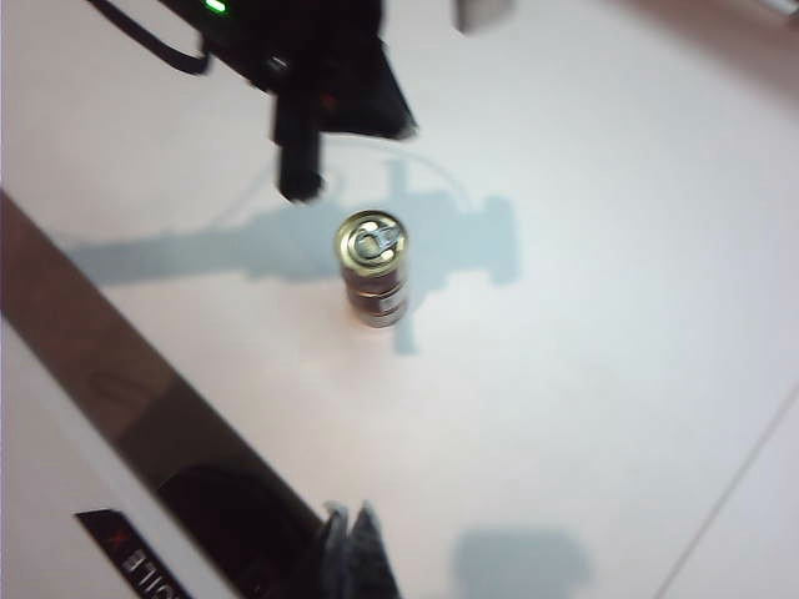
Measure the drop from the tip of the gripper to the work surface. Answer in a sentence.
The tips are 37.4 centimeters up.
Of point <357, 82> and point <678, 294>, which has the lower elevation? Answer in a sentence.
Point <678, 294> is lower.
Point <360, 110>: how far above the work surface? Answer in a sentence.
It's 24.6 centimeters up.
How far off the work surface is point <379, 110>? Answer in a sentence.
Its height is 24.1 centimeters.
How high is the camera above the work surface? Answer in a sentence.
The camera is at 47.6 centimeters.
